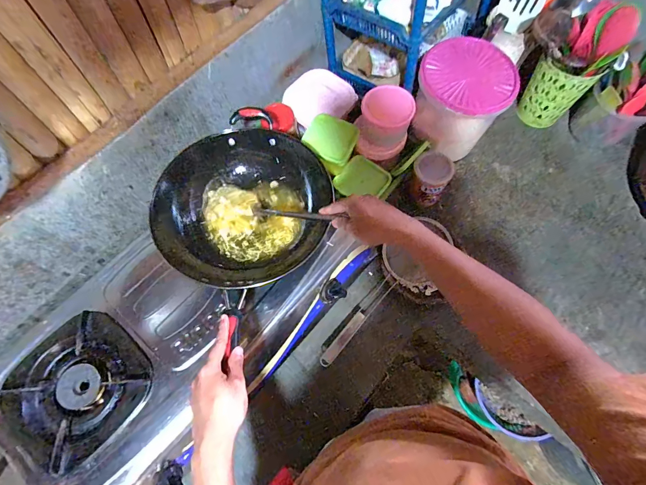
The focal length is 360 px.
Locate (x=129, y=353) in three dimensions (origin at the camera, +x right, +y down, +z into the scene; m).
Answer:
(-0.339, 0.194, 0.623)

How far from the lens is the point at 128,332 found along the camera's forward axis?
63.4cm

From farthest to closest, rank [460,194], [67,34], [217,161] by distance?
[460,194]
[217,161]
[67,34]

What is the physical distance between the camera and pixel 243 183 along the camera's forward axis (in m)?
0.708

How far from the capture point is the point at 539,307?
0.384 meters

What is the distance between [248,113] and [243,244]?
0.249m

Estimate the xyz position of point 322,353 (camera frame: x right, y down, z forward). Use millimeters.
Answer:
(-1, 224, 719)

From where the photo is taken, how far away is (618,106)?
78.6 centimetres

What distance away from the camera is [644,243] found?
79.5 centimetres

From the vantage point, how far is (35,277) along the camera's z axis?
646 millimetres

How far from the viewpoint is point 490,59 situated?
77.5cm

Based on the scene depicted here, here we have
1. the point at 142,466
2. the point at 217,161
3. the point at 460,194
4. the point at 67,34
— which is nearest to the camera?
the point at 67,34

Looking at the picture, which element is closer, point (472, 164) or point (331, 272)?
point (331, 272)

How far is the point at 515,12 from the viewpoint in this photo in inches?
31.28

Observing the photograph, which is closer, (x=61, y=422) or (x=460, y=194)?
(x=61, y=422)

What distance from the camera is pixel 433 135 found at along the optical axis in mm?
822

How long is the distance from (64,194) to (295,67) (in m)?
0.570

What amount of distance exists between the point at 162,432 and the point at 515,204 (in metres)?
0.864

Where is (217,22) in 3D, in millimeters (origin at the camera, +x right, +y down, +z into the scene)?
(-191, -396, 642)

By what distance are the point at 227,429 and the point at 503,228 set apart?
0.707 meters

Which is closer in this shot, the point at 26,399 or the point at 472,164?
the point at 26,399

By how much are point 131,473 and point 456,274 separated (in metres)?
0.585

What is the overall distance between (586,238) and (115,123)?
3.169ft
